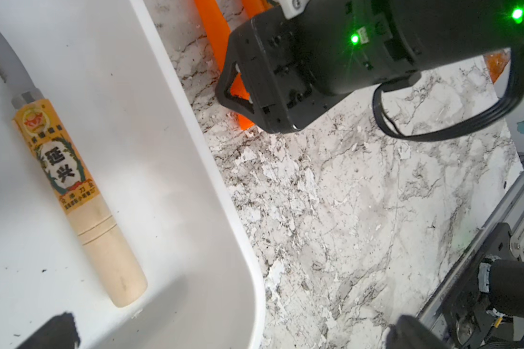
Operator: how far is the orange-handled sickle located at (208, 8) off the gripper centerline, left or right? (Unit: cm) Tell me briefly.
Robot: From here, 1.4 cm left.
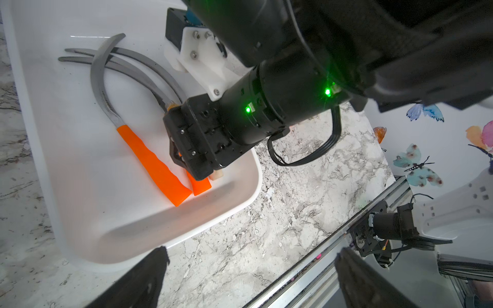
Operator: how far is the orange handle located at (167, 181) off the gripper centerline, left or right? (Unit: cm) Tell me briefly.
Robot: From here, 12.8 cm left.
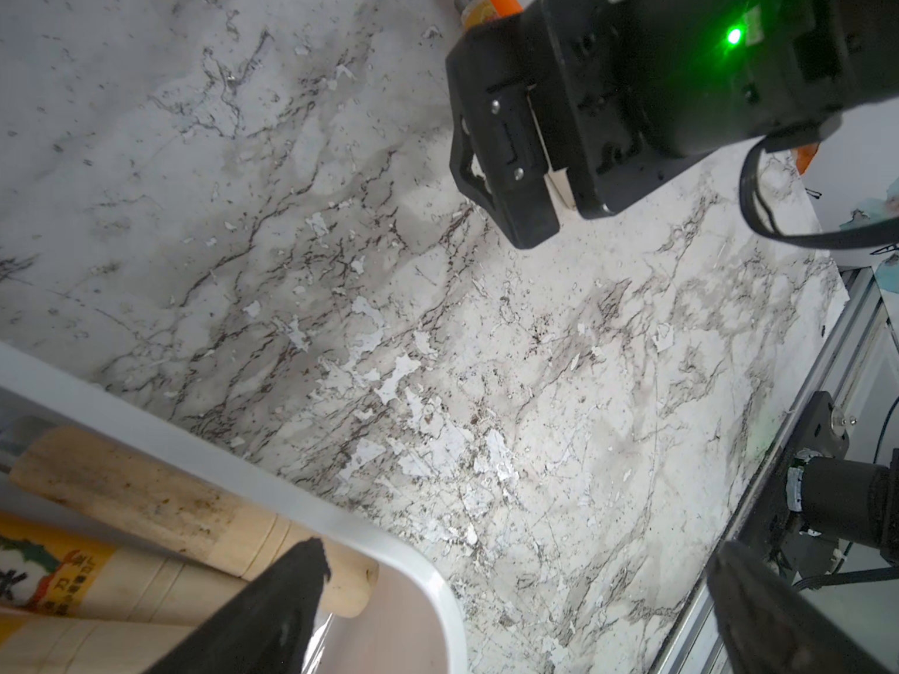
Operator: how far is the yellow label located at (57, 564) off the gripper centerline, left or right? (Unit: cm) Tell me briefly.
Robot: From here, 15.0 cm left.
